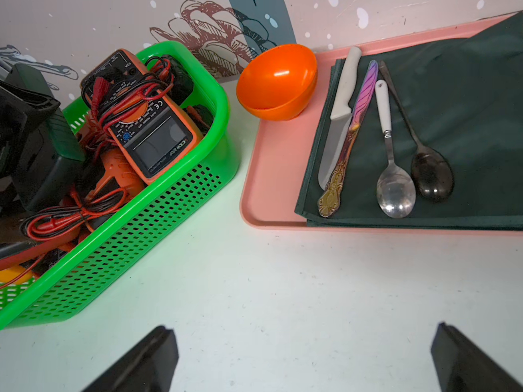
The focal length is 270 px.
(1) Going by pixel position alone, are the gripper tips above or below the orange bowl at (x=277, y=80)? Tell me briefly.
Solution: The gripper tips appear below the orange bowl at (x=277, y=80) in the frame.
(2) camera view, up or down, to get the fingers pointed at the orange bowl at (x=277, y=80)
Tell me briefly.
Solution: Up, toward the orange bowl.
